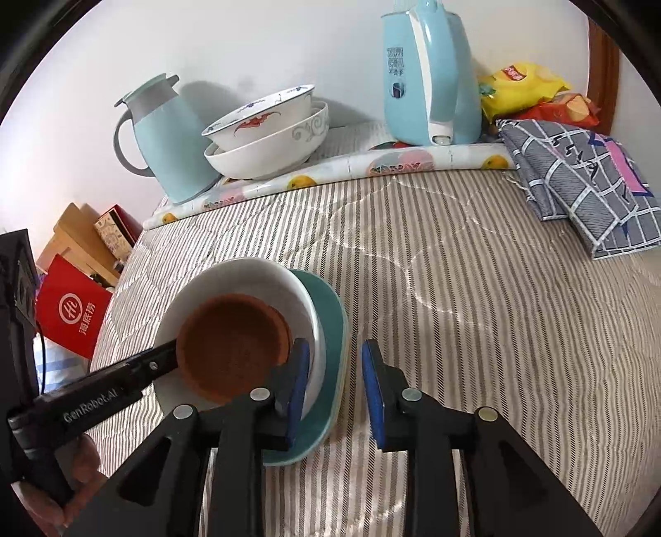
Q: Distance, the surface at 419,298 to the surface at 407,190?
Options: 25.1 cm | 13.6 cm
A: 13.6 cm
Q: Seen from the camera, which is farther off, the surface at 407,190 or the surface at 215,432?
Options: the surface at 407,190 | the surface at 215,432
A: the surface at 407,190
Q: From where this photo was taken, how far away is the surface at 279,133?
Options: 8.3 cm | 12.0 cm | 25.3 cm | 17.4 cm
A: 25.3 cm
Q: Out of the surface at 270,162 and the surface at 495,394, which is closer in?
Options: the surface at 270,162 | the surface at 495,394
A: the surface at 495,394
Q: The surface at 419,298 is how far from the camera?
Options: 19.8 cm | 85.9 cm | 32.3 cm | 52.7 cm
A: 19.8 cm
Q: Tell me the distance from the camera to the surface at 267,418.
Options: 7.0 cm | 1.5 cm | 15.1 cm | 3.3 cm
A: 7.0 cm
Q: I want to know how far the surface at 270,162 is from the surface at 267,418.
Options: 29.5 cm | 18.0 cm | 6.7 cm | 11.0 cm
A: 29.5 cm
